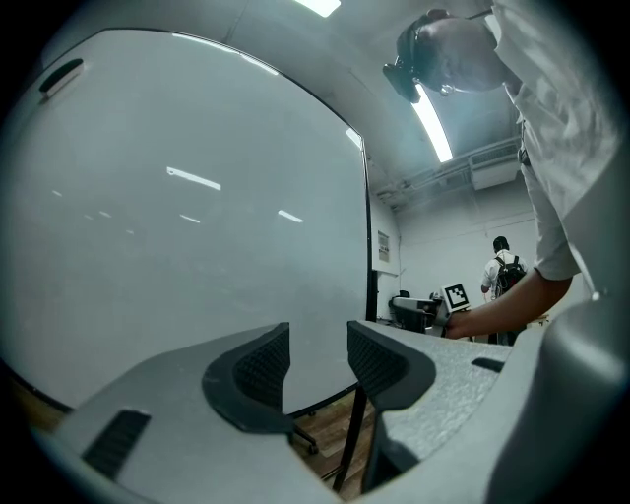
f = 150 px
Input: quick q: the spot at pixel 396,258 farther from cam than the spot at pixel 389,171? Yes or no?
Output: Yes.
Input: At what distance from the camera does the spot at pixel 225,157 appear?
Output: 0.7 feet.
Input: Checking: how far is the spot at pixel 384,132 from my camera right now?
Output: 6.1 feet.
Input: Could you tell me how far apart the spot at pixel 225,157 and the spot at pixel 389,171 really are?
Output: 10.2 feet.
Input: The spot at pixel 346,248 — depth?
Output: 1.2 feet.
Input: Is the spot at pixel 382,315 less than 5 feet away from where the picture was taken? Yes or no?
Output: No.
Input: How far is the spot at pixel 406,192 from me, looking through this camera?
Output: 9.1 feet.
